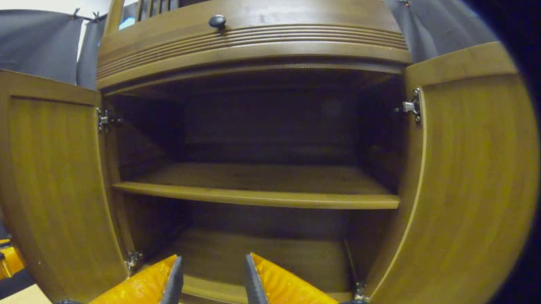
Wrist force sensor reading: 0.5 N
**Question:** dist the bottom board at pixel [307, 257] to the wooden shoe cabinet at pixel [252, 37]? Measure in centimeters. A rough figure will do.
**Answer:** 60 centimetres

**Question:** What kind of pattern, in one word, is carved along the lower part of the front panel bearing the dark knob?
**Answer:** Grooves

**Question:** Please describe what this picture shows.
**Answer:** The picture shows an empty wooden cabinet with both doors open and a shelf inside, viewed from behind two orange gripper fingers.

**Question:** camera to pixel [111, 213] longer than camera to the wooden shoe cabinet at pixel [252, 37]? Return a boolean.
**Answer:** True

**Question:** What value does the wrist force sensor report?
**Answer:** 0.5 N

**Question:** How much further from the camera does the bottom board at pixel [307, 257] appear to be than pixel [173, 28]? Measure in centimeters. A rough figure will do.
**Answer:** 25 centimetres

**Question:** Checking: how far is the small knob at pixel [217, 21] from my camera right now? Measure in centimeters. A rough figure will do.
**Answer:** 27 centimetres

